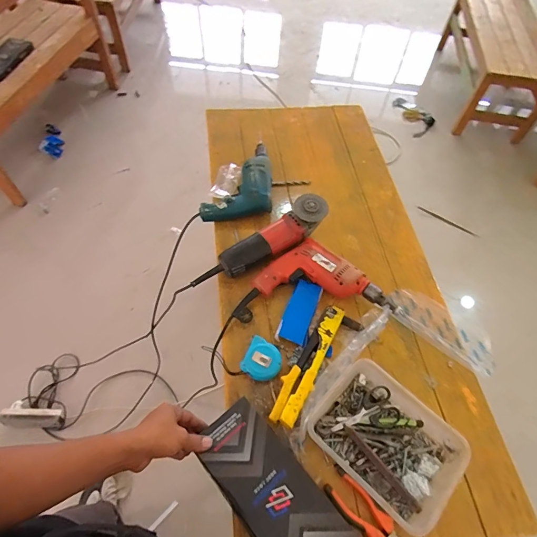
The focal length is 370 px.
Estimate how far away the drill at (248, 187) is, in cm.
90.1
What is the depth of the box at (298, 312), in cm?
74.2
